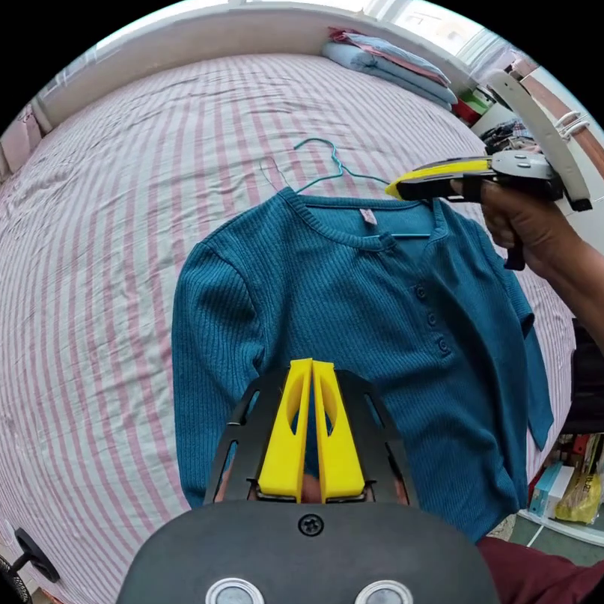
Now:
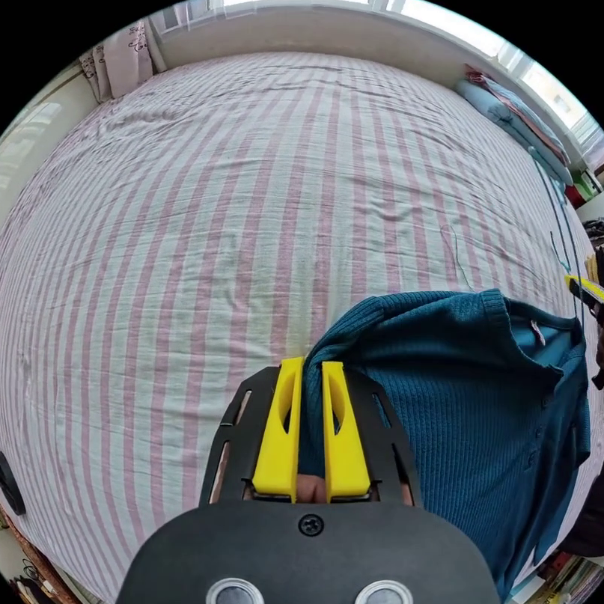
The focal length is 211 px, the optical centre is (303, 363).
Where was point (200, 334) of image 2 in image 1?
[111, 326]
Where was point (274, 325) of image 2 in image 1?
[154, 298]
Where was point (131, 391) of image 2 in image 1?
[81, 388]
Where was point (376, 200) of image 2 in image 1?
[214, 183]
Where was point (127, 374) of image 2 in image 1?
[76, 377]
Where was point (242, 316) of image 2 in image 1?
[133, 301]
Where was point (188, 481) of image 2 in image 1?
[133, 439]
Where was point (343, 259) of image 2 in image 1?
[192, 235]
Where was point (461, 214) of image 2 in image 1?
[292, 161]
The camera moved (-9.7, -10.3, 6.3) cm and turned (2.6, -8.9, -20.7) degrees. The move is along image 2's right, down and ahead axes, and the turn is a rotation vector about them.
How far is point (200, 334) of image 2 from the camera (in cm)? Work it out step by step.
Same point in image 1: (111, 326)
Lens distortion: too large to triangulate
Depth: about 21.3 cm
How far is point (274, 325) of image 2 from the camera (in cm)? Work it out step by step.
Same point in image 1: (154, 298)
Lens distortion: too large to triangulate
Depth: about 21.9 cm
